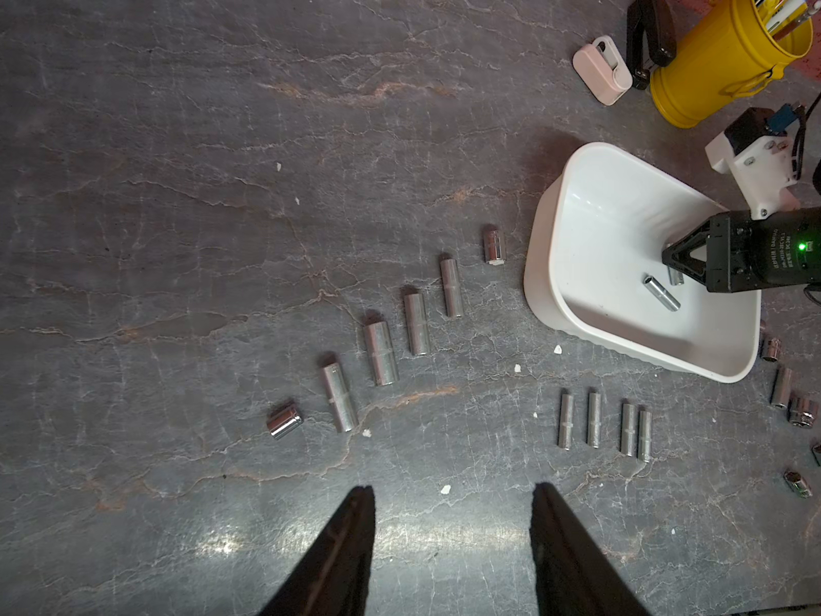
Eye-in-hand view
Query: If the gripper slid straight sideways into the long silver socket, which side of the long silver socket, as the camera sees it, would take the hit, right or left?
Result: left
Query: If each half of the frame held a separate inventory, which half's inventory, right or left, would contain the long silver socket?
Result: right
Query: Because of the white storage box at pixel (592, 224), which side of the frame is the safe lane, left or right?
Result: left
